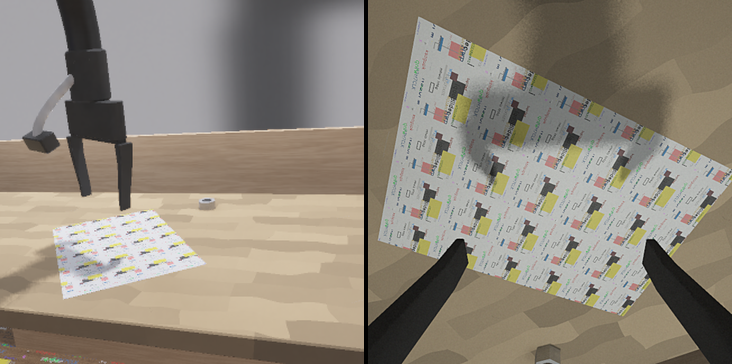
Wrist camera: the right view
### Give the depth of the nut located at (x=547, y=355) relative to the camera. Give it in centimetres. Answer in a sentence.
Relative to the camera, the nut located at (x=547, y=355) sits at a depth of 27.9 cm.

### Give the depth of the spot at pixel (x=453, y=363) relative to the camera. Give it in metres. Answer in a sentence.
The z-distance from the camera to the spot at pixel (x=453, y=363) is 0.302 m.

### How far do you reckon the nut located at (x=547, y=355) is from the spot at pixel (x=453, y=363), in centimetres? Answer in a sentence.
The real-world distance between the nut located at (x=547, y=355) and the spot at pixel (x=453, y=363) is approximately 13.7 cm.

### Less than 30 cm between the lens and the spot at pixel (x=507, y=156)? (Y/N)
Y.

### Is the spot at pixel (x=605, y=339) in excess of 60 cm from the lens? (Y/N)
N.

